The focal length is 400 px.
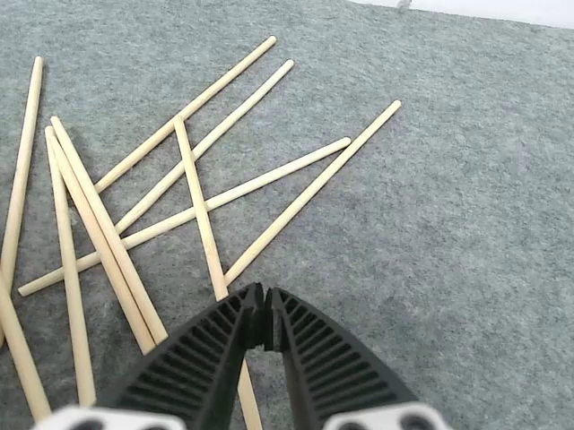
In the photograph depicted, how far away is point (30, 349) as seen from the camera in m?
0.166

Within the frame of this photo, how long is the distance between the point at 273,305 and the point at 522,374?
5.35 inches

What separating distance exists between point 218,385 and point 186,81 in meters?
0.224

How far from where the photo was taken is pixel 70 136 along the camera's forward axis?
0.756ft

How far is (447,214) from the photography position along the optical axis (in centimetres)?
22.6

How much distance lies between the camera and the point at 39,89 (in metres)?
0.244

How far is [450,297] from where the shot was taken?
7.86 inches

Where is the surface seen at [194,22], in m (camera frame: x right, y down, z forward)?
(-0.075, -0.146, 0.306)

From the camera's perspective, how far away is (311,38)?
0.306 metres

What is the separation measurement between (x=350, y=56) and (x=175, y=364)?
0.863 feet

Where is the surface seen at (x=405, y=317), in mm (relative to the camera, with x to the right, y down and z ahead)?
(53, 47, 191)

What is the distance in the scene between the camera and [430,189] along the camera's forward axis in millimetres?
235

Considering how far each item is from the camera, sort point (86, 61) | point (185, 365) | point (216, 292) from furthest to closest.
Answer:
point (86, 61), point (216, 292), point (185, 365)

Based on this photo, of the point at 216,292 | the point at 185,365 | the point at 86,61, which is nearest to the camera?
the point at 185,365

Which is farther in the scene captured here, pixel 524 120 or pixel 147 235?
pixel 524 120

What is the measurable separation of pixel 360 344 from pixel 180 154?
16.8 cm

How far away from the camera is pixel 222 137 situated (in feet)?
0.793

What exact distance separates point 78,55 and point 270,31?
5.30 inches

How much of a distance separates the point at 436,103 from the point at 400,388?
0.236 meters

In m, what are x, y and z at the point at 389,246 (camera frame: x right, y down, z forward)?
(0.050, 0.015, 0.211)

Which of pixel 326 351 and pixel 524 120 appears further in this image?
pixel 524 120

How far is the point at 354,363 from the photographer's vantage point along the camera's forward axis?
9.4cm
